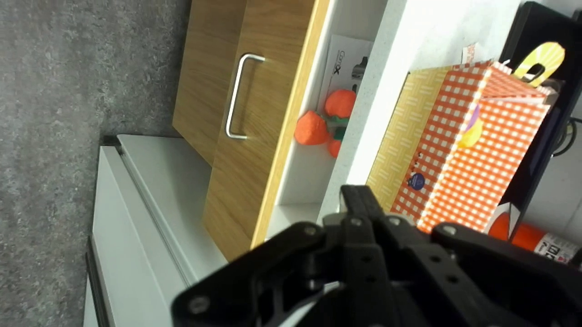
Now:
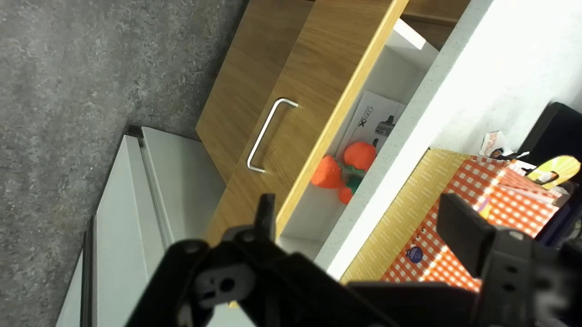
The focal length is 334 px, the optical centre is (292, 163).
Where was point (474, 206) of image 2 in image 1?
[467, 115]
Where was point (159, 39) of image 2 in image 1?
[112, 40]
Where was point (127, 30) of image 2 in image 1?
[75, 36]
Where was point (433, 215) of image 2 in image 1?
[427, 137]
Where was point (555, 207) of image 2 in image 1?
[547, 105]
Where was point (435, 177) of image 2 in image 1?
[421, 99]
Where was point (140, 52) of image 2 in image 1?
[95, 57]
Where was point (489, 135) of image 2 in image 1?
[467, 48]
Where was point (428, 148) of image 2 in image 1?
[408, 73]
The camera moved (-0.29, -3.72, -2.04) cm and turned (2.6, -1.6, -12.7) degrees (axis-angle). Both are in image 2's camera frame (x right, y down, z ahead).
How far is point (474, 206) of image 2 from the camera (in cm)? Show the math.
Same point in image 1: (467, 115)
Lens distortion: small
With the camera's turn undone = (467, 115) rotated by (-2.6, 1.6, 12.7) degrees = (483, 171)
Parallax in y = 171 − 206 = -35 px
Pixels from centre = 171 − 163 = 8 px
Depth = (focal length × move down − pixels from centre × move ahead) / parallax = (334 × (-3.72) − 8 × (-2.04)) / (-35) = (-1242.48 − (-16.32)) / (-35) = -1226.16 / (-35) = 35.0 cm
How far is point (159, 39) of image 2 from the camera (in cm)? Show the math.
Same point in image 1: (112, 40)
Lens distortion: small
With the camera's turn undone = (112, 40) rotated by (-2.6, 1.6, 12.7) degrees = (155, 24)
Parallax in y = 24 − 39 = -15 px
Pixels from centre = 24 − 163 = -139 px
Depth = (focal length × move down − pixels from centre × move ahead) / parallax = (334 × (-3.72) − (-139) × (-2.04)) / (-15) = (-1242.48 − 283.56) / (-15) = -1526.04 / (-15) = 101.7 cm
